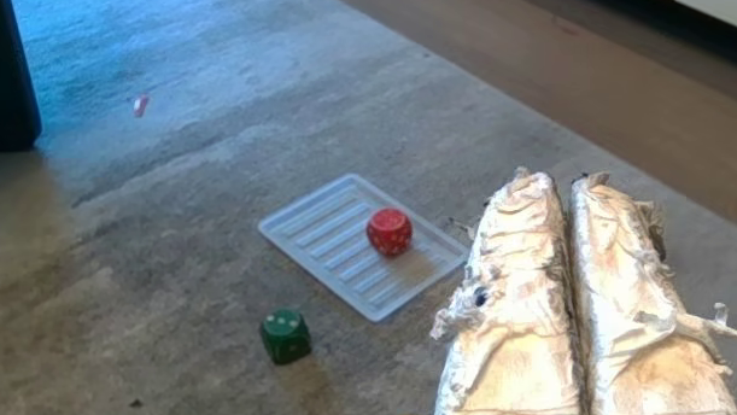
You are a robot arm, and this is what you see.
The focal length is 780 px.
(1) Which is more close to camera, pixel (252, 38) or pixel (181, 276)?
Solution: pixel (181, 276)
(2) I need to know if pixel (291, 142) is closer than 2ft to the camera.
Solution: no
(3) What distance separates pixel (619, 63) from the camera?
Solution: ~4.9ft
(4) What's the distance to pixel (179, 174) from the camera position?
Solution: ~4.3ft
